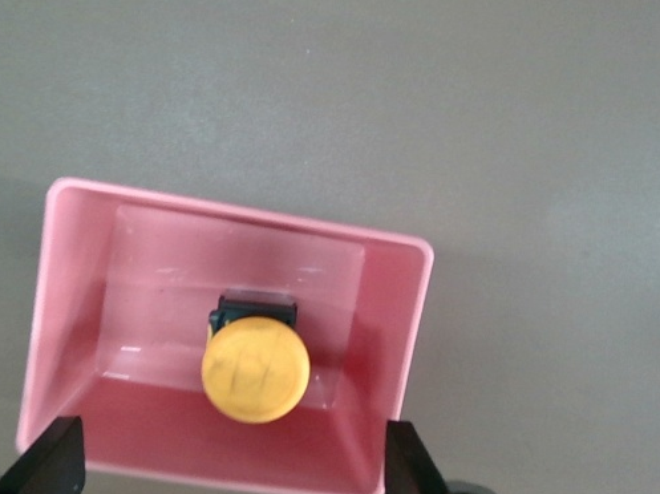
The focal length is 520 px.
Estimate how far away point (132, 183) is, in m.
0.253
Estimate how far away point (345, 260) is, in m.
0.262
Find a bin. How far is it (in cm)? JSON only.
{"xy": [245, 213], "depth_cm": 19.0}
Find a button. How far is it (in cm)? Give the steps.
Position in the image: (254, 371)
Endpoints: (205, 350), (310, 368)
Size in pixels = √((310 − 205)² + (368 − 350)²) = 107 px
True size ≈ 3.8 cm
Distance = focal length × true size ÷ size in pixels = 520 × 3.8 ÷ 107 = 18.5 cm
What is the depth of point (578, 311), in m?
0.275
